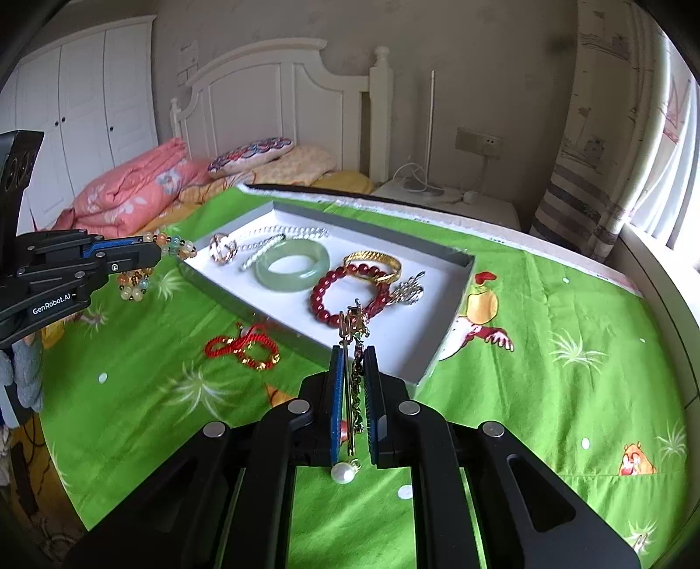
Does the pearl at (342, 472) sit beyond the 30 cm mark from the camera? no
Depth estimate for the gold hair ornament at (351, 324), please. ~13.5 cm
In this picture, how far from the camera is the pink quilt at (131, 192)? ~74.6 cm
